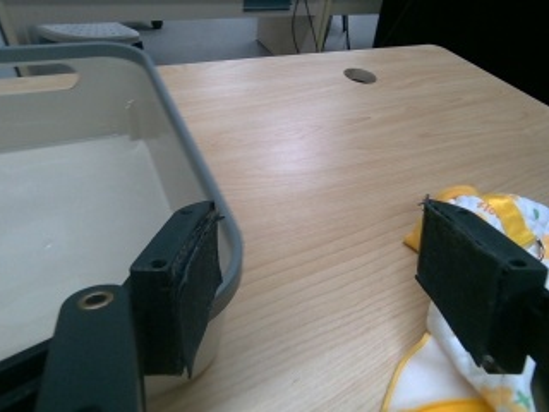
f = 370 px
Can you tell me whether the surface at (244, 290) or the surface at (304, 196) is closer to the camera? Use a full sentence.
For the surface at (244, 290) versus the surface at (304, 196), closer to the camera is the surface at (244, 290).

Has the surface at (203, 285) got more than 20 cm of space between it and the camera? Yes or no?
No.

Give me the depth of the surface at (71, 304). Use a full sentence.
The surface at (71, 304) sits 6.5 cm from the camera.

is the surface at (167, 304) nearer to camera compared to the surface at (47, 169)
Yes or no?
Yes.

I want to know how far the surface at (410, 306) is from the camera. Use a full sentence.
In this image, the depth of the surface at (410, 306) is roughly 26.6 cm.

